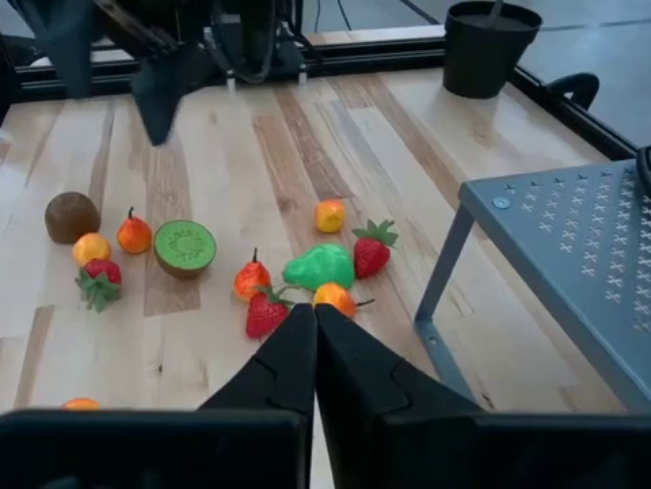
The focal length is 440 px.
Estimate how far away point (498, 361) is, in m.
0.33
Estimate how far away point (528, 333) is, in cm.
34.4
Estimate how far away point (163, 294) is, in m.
0.37
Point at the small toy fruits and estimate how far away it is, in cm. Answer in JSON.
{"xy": [244, 277], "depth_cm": 35.3}
